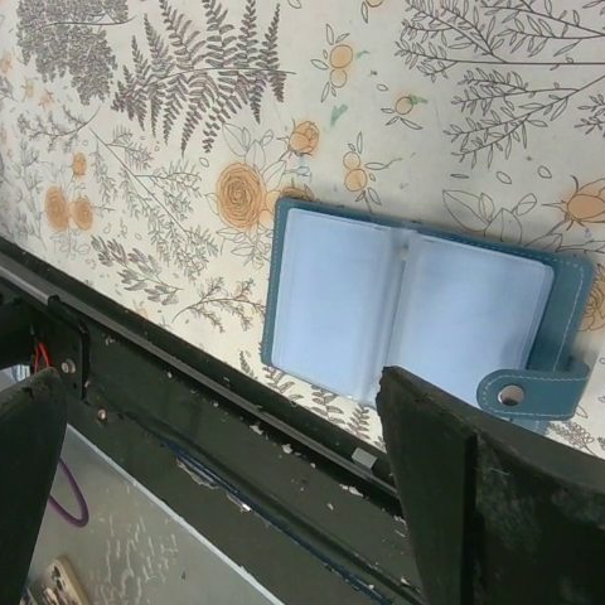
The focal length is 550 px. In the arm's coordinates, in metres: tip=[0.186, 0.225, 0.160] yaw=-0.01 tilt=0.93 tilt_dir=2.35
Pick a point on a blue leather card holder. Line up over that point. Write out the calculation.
Blue leather card holder: at (416, 309)
Going straight down, the gripper lands at: (439, 286)
Error right in the picture ~ -0.010 m
Error up in the picture ~ -0.012 m
Picture right, in the arm's axes = (cos(yaw), sin(yaw)) = (cos(-0.01), sin(-0.01)) = (1.000, -0.010)
Picture up, in the arm's axes = (-sin(yaw), cos(yaw)) = (0.010, 1.000)
Move = error right * picture right + error up * picture up = -0.010 * (1.000, -0.010) + (-0.012) * (0.010, 1.000) = (-0.010, -0.012) m
Target = tip + move = (0.186, 0.225) + (-0.010, -0.012) = (0.176, 0.213) m
Length of the move = sqrt((-0.010)**2 + (-0.012)**2) = 0.016 m
Lined up before the move (within 0.02 m)? 0.016 < 0.02, so yes
